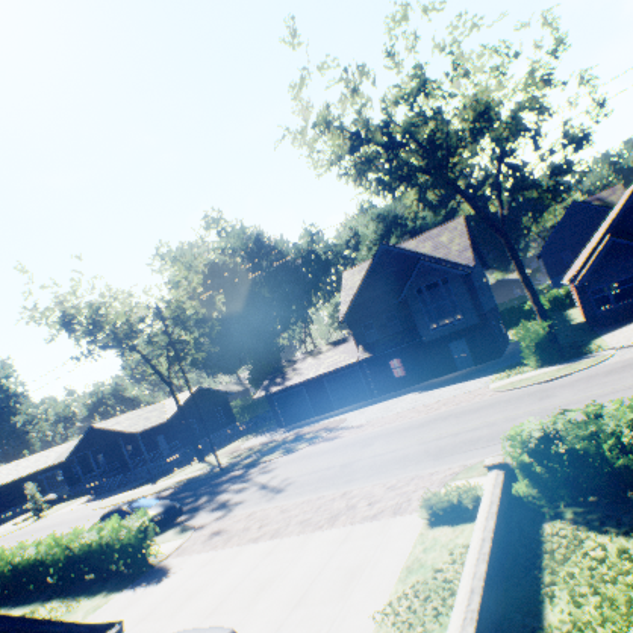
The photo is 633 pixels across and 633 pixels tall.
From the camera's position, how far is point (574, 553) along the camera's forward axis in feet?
26.7

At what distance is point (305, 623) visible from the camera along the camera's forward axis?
8857 mm

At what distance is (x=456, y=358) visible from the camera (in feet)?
122

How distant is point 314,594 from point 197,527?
10658 millimetres

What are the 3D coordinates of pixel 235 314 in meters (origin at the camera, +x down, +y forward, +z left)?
(0.01, 72.42, 12.24)

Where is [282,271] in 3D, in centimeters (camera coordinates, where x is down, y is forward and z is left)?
(-621, 7287, 521)

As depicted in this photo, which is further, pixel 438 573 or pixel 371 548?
pixel 371 548

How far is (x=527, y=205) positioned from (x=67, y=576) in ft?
242

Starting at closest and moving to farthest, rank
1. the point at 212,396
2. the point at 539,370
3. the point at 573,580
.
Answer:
the point at 573,580
the point at 539,370
the point at 212,396

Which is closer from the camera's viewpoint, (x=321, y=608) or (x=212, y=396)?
(x=321, y=608)

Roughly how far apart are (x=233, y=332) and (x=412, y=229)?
29.1 metres

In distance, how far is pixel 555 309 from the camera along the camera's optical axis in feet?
178

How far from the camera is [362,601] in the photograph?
8916 mm

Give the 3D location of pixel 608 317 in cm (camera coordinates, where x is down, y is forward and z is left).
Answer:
(27, 3205, -1852)

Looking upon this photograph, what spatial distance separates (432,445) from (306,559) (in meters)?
8.17

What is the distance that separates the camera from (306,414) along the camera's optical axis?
4263 cm

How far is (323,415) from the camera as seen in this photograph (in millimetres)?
41211

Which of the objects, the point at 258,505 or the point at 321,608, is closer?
the point at 321,608

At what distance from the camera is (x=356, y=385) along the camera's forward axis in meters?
40.5

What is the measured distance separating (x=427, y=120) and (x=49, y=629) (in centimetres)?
2610

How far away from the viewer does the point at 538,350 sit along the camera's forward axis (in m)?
25.7

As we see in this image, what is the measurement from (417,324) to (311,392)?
37.3 ft

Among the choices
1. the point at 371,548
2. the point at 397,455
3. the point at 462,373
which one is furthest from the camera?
the point at 462,373
